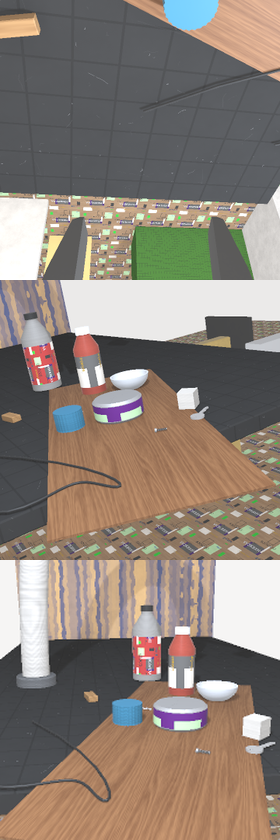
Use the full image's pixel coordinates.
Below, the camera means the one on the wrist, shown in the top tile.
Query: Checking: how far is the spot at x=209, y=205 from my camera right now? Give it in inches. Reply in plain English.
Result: The distance from the camera to the spot at x=209, y=205 is 81.5 in.
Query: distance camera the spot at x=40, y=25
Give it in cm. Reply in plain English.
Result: In this image, the depth of the spot at x=40, y=25 is roughly 38.2 cm.
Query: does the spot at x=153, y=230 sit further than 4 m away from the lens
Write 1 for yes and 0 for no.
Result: 0
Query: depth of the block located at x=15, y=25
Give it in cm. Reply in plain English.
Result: The estimated depth of the block located at x=15, y=25 from the camera is 36.9 cm.
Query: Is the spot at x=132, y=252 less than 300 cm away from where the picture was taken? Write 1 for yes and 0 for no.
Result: 1
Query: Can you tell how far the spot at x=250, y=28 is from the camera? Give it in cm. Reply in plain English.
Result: The z-distance from the camera to the spot at x=250, y=28 is 38.7 cm.
